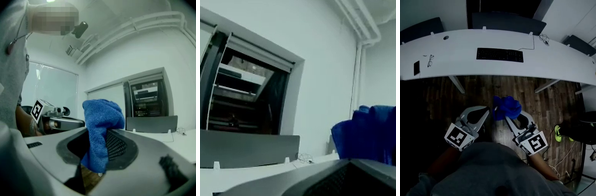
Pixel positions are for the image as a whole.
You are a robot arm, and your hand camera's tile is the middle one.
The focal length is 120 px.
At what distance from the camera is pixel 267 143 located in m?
1.031

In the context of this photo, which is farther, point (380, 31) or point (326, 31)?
point (380, 31)

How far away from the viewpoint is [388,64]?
181.9 centimetres

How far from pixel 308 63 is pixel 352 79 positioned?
1.017 meters

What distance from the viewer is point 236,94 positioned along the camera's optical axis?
157.4cm

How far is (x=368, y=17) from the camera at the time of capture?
5.114ft

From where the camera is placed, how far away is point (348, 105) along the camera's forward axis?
1.910 meters

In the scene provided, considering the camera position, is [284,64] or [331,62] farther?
[331,62]

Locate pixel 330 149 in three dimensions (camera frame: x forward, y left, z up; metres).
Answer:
(1.588, -0.391, -0.691)

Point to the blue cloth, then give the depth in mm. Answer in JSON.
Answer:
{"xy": [373, 132], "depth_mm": 113}

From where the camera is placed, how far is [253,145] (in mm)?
966

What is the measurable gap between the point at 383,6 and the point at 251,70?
8.878ft

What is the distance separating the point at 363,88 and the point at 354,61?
0.547 metres

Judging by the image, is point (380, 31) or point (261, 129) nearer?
point (261, 129)

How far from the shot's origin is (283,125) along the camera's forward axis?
142.5 cm

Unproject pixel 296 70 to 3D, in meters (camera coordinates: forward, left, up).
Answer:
(1.459, 0.031, 0.312)

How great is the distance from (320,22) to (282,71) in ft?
2.723

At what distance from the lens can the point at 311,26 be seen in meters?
1.459
